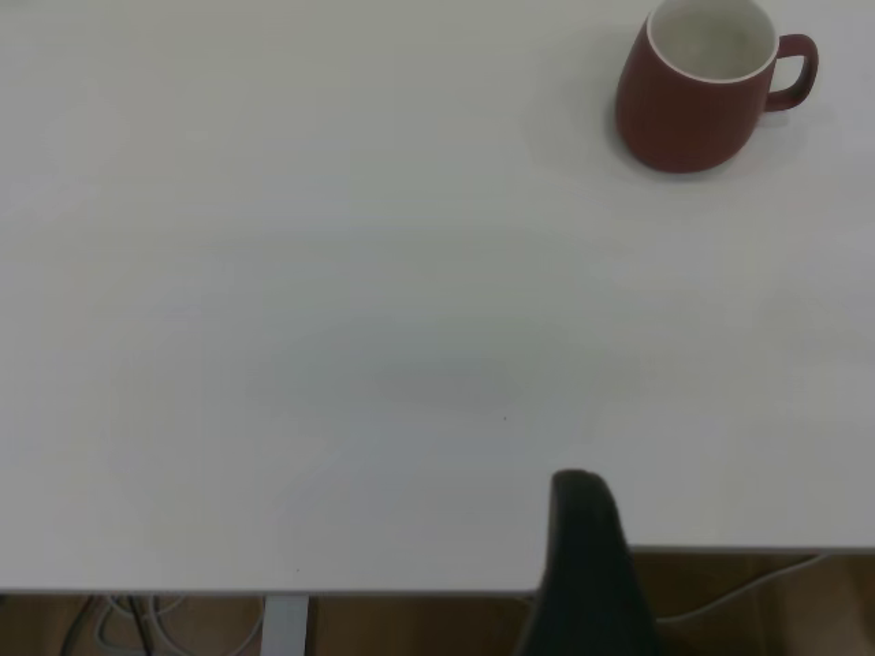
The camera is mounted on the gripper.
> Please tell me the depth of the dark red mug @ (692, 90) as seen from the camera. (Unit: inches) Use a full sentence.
Along the camera's viewing axis, the dark red mug @ (692, 90) is 19.4 inches out.
